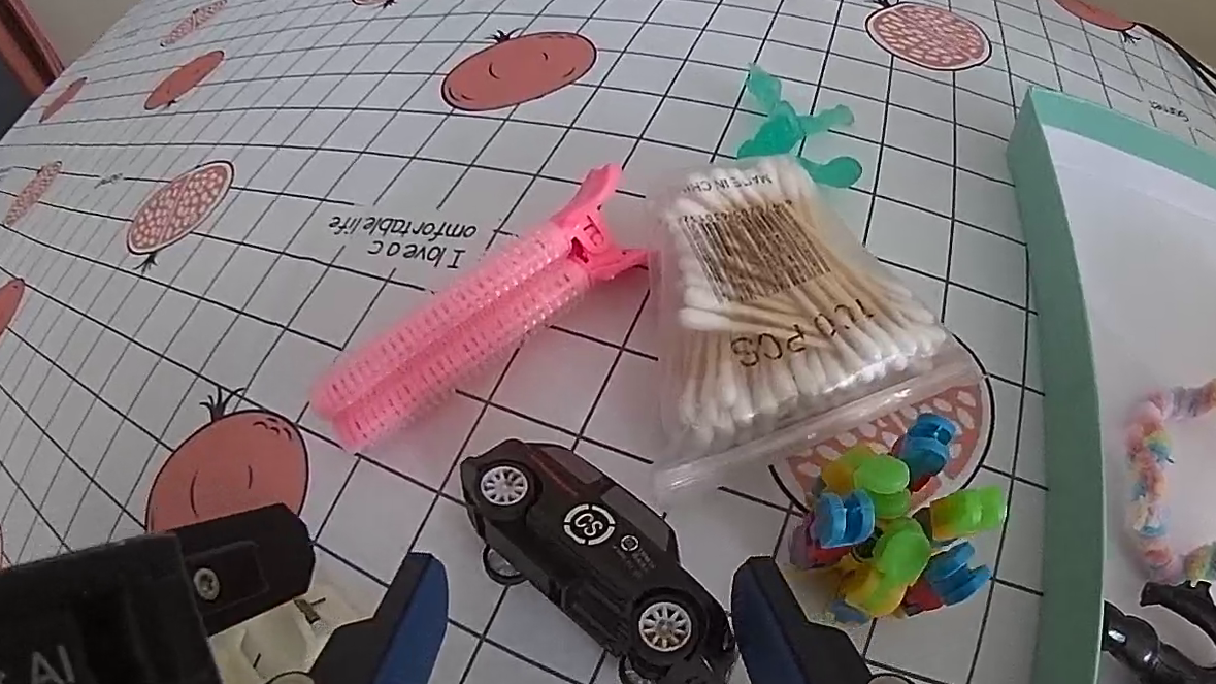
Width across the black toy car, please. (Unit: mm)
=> 28 mm.
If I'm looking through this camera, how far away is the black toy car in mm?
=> 128 mm.
